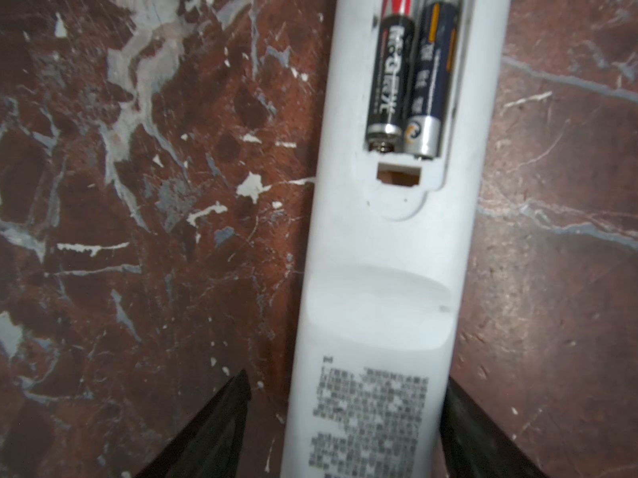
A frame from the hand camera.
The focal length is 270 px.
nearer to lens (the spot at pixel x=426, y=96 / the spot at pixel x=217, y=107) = spot at pixel x=426, y=96
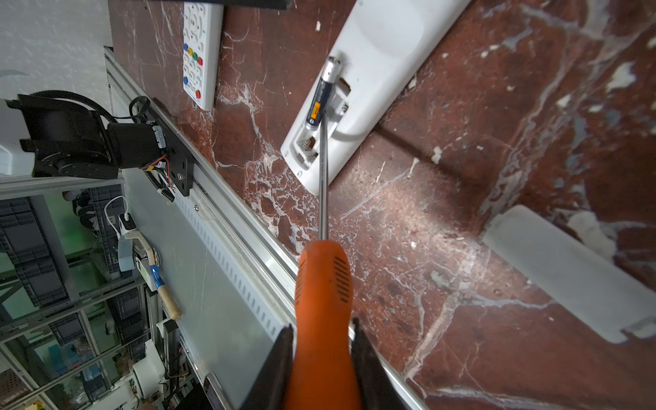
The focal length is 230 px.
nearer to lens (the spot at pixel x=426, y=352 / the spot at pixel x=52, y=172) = spot at pixel x=426, y=352
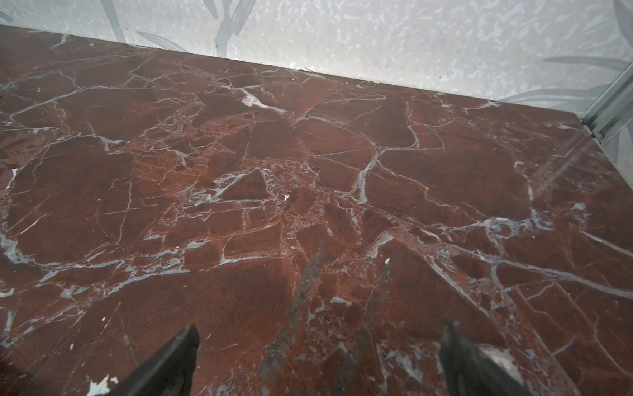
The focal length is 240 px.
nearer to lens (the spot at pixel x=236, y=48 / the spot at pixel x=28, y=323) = spot at pixel x=28, y=323
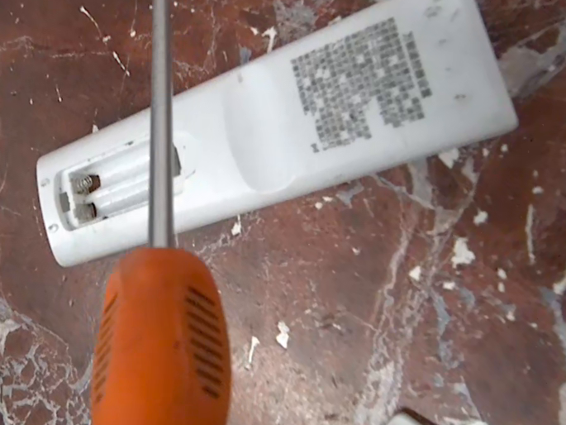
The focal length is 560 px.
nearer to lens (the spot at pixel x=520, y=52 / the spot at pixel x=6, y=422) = spot at pixel x=520, y=52
